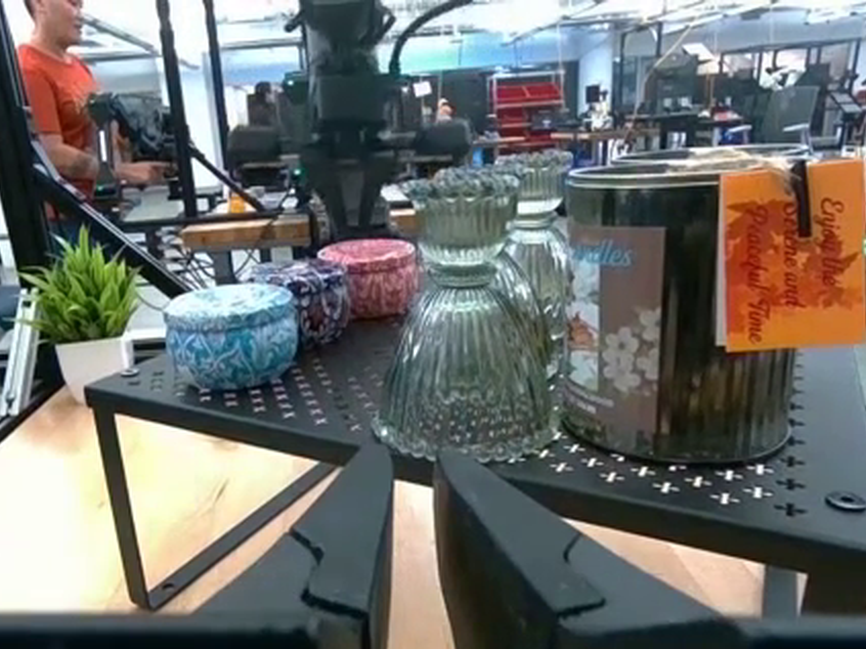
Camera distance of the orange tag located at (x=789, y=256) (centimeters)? 18.0
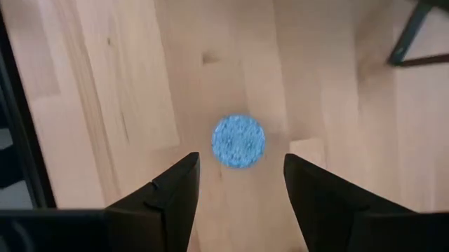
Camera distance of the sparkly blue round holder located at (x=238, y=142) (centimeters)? 25.7
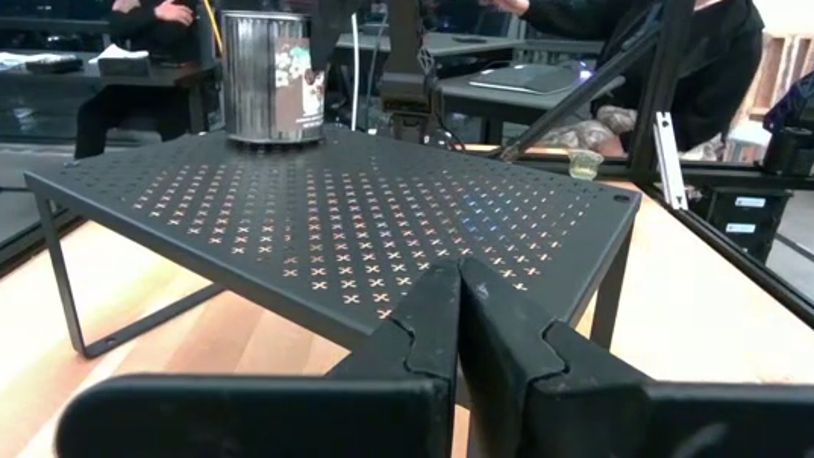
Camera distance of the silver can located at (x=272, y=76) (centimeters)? 34.0
